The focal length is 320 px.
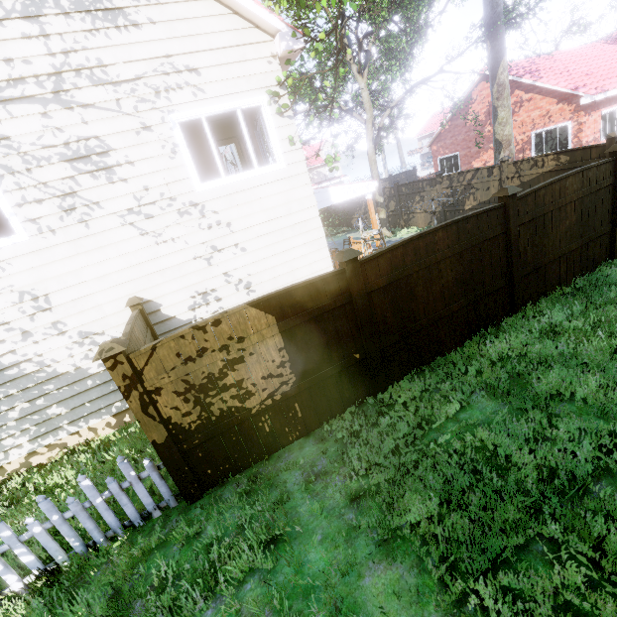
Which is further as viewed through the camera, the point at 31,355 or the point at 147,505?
the point at 31,355

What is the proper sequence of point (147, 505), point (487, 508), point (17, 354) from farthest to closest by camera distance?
point (17, 354) → point (147, 505) → point (487, 508)

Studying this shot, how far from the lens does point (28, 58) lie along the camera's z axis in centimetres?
505

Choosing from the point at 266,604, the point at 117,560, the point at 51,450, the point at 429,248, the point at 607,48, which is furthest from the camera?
the point at 607,48

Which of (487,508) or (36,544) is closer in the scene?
(487,508)

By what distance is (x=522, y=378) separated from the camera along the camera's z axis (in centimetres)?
468

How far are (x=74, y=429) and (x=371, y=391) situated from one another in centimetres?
604

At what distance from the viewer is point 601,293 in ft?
20.3

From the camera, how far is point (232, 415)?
446 centimetres

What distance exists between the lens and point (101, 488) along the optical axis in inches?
198

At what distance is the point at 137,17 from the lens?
5479 millimetres

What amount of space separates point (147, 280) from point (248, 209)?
256 cm

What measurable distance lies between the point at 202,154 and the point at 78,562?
9120mm

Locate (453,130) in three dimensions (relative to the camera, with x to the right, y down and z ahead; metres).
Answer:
(10.16, -12.47, 22.40)

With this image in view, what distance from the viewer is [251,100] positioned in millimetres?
6472

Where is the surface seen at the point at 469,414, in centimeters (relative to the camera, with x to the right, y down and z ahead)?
(230, 151, 454)

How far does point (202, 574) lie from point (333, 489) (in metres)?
1.71

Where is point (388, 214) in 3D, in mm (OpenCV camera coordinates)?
(4694, -5527, 18787)

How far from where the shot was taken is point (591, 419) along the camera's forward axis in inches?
152

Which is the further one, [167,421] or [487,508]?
[167,421]

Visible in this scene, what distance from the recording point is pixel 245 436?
182 inches

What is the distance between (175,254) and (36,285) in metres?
2.42

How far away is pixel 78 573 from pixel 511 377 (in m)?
6.41
